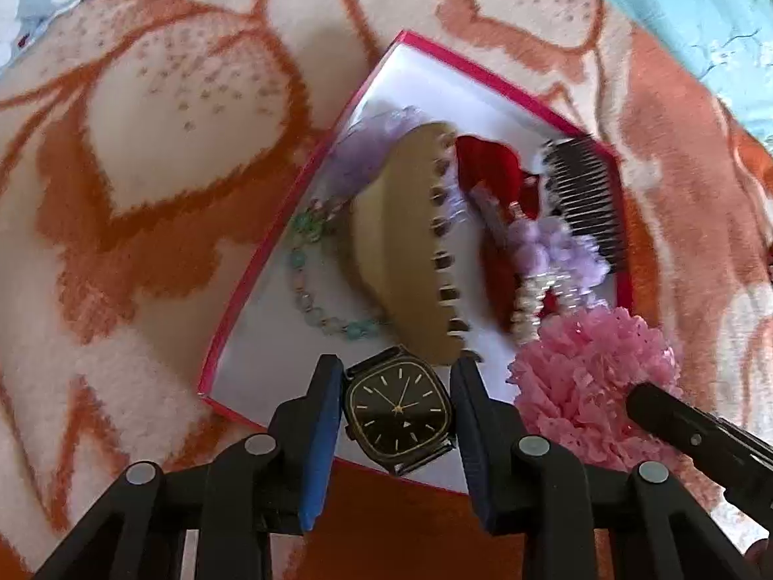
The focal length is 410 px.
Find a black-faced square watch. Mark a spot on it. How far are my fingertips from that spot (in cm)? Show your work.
Where the fingertips would meet: pixel (394, 370), depth: about 13.1 cm
Black-faced square watch: pixel (399, 414), depth: about 10.9 cm
Forward = object depth - fingertip depth = 10.9 - 13.1 = -2.2 cm
Right of the fingertips: about 0.1 cm
Down from the fingertips: about 0.7 cm
Distance = sqrt(forward^2 + right^2 + down^2) = sqrt((-2.2)^2 + 0.1^2 + 0.7^2) = 2.3 cm
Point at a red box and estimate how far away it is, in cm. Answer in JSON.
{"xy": [277, 253], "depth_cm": 18.3}
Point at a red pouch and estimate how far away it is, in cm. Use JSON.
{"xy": [488, 167], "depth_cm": 24.3}
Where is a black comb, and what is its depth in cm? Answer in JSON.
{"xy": [586, 194], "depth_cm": 26.8}
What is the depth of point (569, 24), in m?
0.415
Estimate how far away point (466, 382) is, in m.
0.105
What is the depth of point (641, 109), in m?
0.418
